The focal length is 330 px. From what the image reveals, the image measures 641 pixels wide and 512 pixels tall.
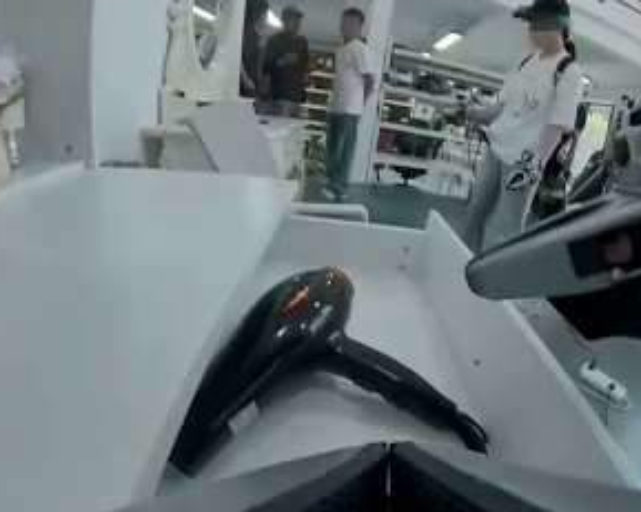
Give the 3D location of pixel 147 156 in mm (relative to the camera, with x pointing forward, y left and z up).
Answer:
(1148, 618, 355)

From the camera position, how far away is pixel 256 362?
0.871 feet

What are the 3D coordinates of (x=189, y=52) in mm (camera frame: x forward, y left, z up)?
(1210, 530, 794)

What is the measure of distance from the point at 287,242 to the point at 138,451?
0.450m

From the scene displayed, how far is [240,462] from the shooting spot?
248 millimetres

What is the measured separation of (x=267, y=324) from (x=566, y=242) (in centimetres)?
23.4

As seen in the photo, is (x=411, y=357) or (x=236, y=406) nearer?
(x=236, y=406)

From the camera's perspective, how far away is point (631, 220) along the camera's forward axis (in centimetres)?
11.0

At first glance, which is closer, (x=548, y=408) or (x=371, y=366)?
(x=548, y=408)

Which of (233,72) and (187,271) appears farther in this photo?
(233,72)

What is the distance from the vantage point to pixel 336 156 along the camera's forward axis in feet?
10.502

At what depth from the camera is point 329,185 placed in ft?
11.069

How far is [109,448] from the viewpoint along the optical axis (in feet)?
0.395

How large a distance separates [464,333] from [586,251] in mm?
263

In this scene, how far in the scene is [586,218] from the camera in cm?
13.4

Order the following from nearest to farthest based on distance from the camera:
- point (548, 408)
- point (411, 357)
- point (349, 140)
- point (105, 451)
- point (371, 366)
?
point (105, 451)
point (548, 408)
point (371, 366)
point (411, 357)
point (349, 140)

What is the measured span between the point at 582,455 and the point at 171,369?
25.3 cm

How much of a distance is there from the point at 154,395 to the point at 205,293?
9.3 cm

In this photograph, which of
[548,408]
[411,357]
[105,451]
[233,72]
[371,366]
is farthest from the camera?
[233,72]

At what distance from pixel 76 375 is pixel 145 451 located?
0.212 feet

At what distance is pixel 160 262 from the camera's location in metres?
0.268

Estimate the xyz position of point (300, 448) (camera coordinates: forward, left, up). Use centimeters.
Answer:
(26.1, 2.1, -16.3)

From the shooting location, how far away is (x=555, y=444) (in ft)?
0.590
